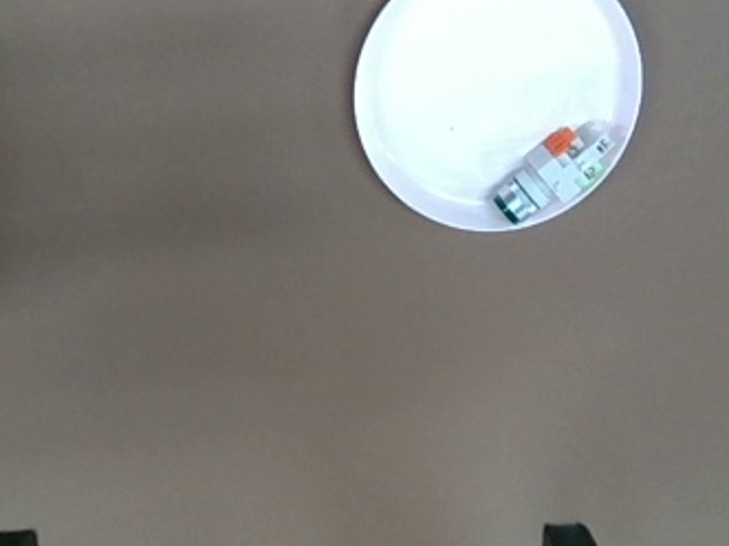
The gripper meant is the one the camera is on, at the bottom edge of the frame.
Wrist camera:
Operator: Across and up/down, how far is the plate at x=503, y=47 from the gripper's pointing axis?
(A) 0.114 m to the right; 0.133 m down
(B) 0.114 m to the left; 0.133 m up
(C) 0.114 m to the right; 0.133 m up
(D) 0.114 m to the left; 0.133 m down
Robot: C
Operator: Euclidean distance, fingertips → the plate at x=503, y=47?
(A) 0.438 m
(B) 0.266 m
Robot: A
